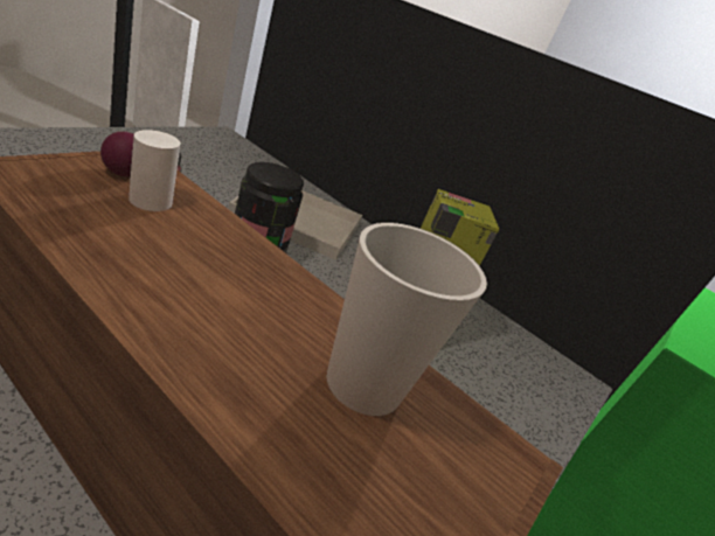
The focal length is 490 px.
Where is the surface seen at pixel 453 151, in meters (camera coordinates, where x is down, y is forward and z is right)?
(-0.218, 0.921, 0.179)

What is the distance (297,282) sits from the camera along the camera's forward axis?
0.388m

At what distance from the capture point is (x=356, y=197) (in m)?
1.087

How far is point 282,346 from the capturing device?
1.048 ft

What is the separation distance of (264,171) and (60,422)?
39.8 cm

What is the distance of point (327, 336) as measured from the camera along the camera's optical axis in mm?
343

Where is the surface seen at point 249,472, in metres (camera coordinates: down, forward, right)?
(0.101, 0.236, -0.053)

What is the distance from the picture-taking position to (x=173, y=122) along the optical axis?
104.41 inches

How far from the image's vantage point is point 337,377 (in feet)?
0.957

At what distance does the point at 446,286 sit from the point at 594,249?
610 millimetres

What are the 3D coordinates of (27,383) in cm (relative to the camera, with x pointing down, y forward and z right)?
(10.0, 41.0, -28.6)

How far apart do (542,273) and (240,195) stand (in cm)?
53.7

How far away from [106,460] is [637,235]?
76.5 centimetres

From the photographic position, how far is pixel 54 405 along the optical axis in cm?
37.9

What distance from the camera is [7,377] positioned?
1.450ft

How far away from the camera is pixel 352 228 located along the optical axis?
34.99 inches
